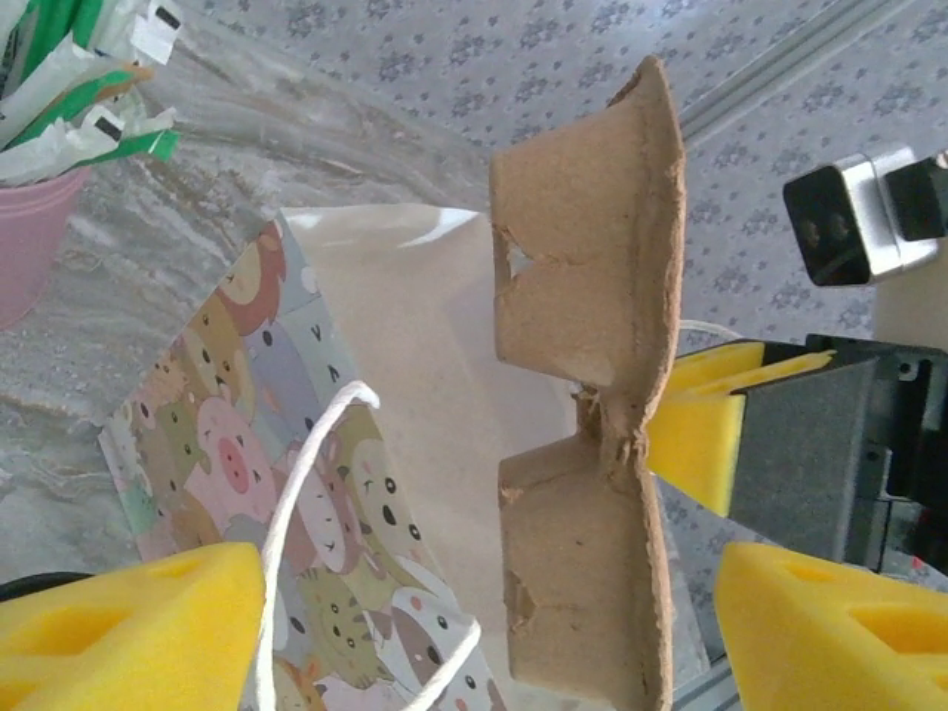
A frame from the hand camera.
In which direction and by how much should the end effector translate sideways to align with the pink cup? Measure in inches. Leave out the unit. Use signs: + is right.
-8

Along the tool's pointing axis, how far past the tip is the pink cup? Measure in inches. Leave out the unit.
8

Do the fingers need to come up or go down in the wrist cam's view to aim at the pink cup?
up

